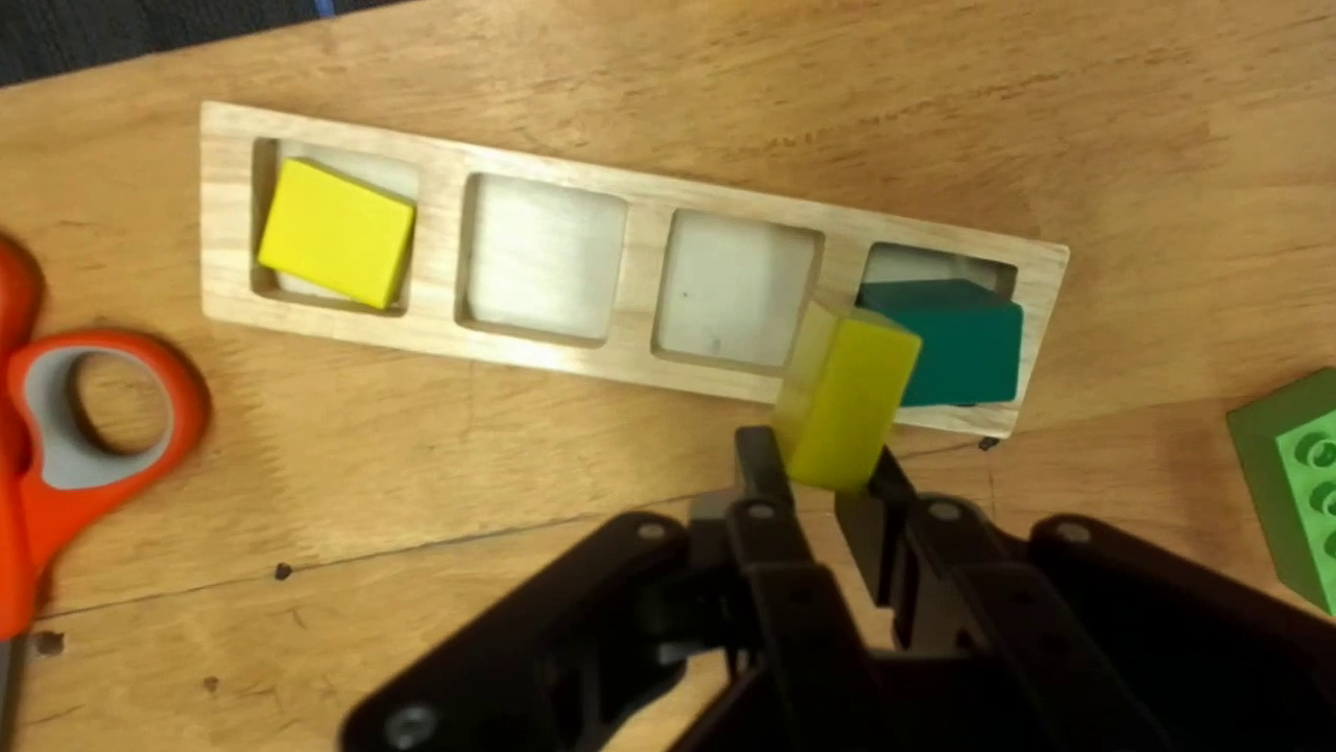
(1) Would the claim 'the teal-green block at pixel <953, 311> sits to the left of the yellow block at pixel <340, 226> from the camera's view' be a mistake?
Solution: Yes.
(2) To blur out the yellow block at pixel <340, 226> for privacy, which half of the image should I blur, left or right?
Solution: Left.
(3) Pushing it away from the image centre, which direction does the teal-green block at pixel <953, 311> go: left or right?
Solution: Right.
